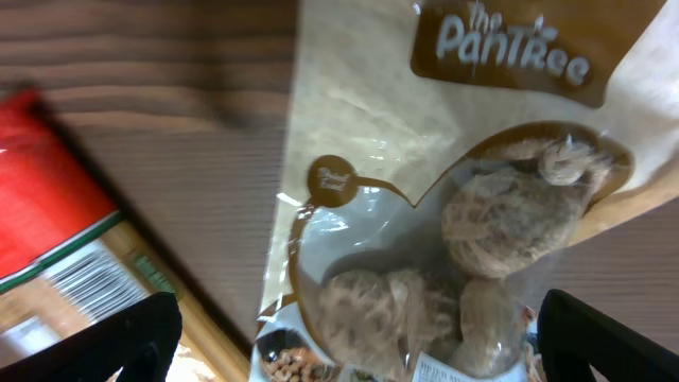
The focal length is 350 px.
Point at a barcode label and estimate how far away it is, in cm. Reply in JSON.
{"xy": [90, 279], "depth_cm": 15.2}
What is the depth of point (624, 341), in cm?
6.1
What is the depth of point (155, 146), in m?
0.158
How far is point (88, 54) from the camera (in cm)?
14.4
